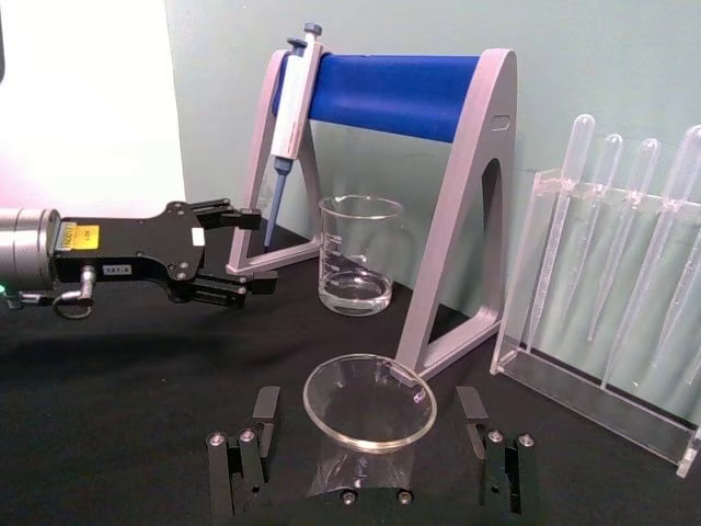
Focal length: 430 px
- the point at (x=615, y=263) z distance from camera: 37 cm
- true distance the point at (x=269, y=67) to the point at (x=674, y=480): 53 cm
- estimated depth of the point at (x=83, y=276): 28 cm
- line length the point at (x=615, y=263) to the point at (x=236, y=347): 35 cm
